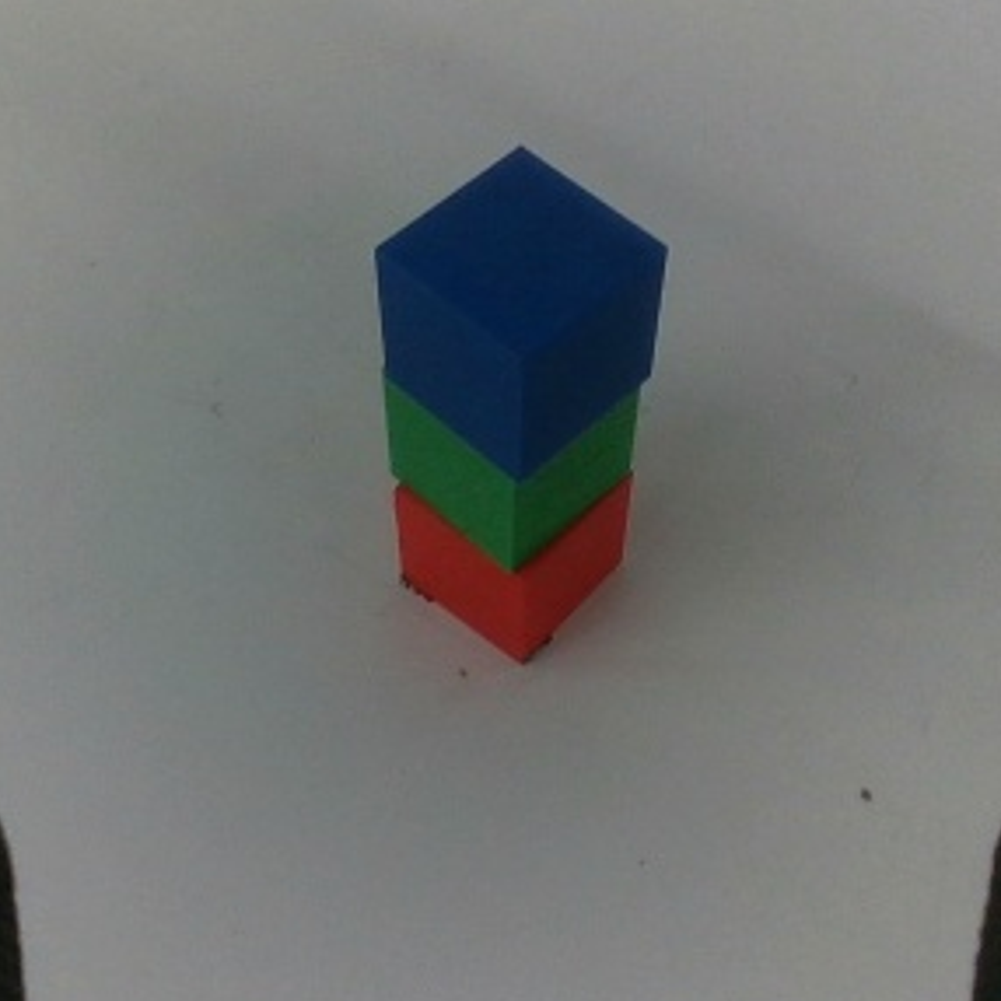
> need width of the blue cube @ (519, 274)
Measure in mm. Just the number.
70
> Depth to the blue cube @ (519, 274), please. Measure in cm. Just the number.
36.4
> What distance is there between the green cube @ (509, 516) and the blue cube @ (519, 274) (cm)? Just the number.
7.0
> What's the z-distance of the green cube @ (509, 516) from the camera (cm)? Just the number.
40.7
